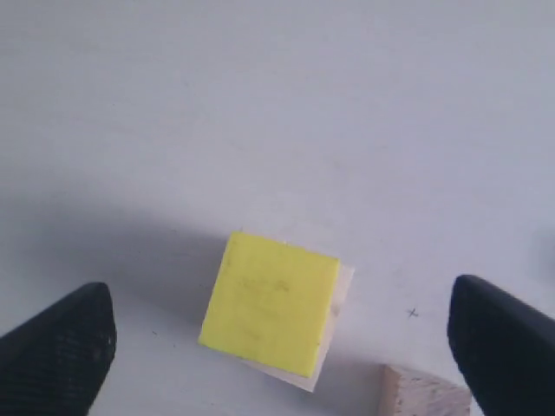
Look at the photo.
How far up or down in the gripper frame must the TCP shift to be aligned with the small wood cube at [411, 392]?
Answer:
Down by 0.154m.
side-to-side offset of the bright yellow cube at [266, 315] from fingertips
Answer:
Left by 0.006m.
Where is the small wood cube at [411, 392] left-right relative to the gripper fingers, and how far?
Answer:
Right by 0.091m.
How far must the jaws travel forward to reach the level of the bright yellow cube at [266, 315]?
Answer:
0.081m.
